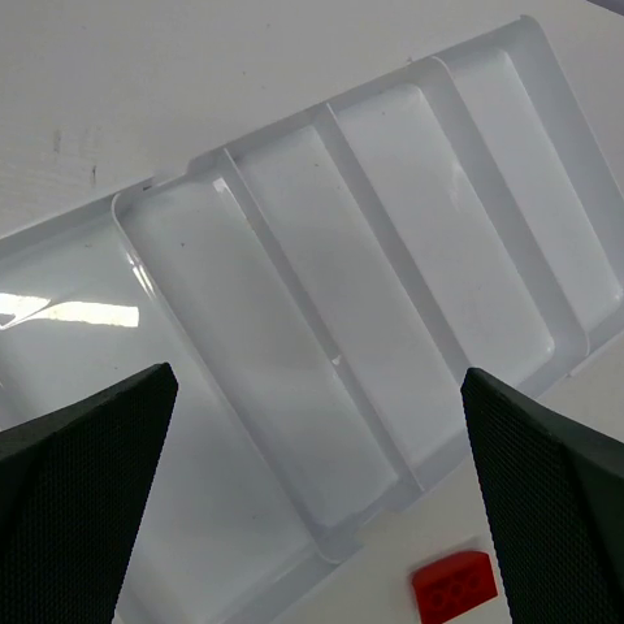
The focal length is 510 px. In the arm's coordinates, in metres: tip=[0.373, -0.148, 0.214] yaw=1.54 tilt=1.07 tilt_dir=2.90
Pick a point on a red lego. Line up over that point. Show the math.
Red lego: pixel (451, 585)
Going straight down, the gripper lands at: (221, 384)
Offset right in the image: about 0.166 m
Offset up in the image: about -0.139 m
Image right, in the arm's axes = (cos(yaw), sin(yaw)) = (cos(1.54), sin(1.54)) = (0.031, 1.000)
Image up, in the arm's axes = (-sin(yaw), cos(yaw)) = (-1.000, 0.031)
Move = offset right * image right + offset up * image up = 0.166 * (0.031, 1.000) + (-0.139) * (-1.000, 0.031) = (0.144, 0.162) m
Goal = tip + move = (0.373, -0.148) + (0.144, 0.162) = (0.517, 0.014) m
Distance to move = sqrt(0.144^2 + 0.162^2) = 0.217 m
Lined up already (within 0.02 m)? 0.217 >= 0.02, so no
